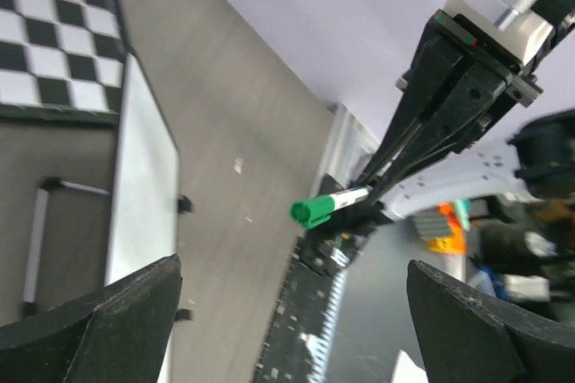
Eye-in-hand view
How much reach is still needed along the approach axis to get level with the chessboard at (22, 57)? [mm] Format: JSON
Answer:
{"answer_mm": 311}
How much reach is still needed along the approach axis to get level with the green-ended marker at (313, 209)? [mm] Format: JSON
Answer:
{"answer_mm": 46}
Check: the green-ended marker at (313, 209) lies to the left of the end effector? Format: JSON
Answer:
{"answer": false}
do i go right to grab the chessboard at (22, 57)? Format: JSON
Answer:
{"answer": false}
